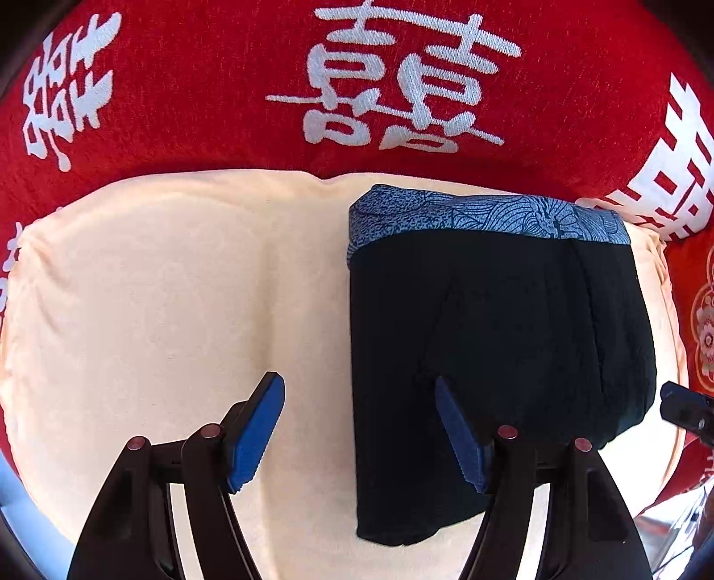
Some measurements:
I wonder if the black pants near 491,348 is further away from the camera than point 150,191.
No.
What's the distance between point 527,420 and the red blanket near 201,89? Round it. Spell it out.
Thirty-three centimetres.
What's the distance to point 425,136 from the camera position? Round it. Spell it out.
Nineteen centimetres.
Between point 480,82 and the cream cushion cover near 156,290, what's the distance? Round it. Spell it out.
Thirty centimetres.
Estimate how far from the lens the blue patterned waistband near 482,214 is. Round it. Spell it out.
Fifteen centimetres.
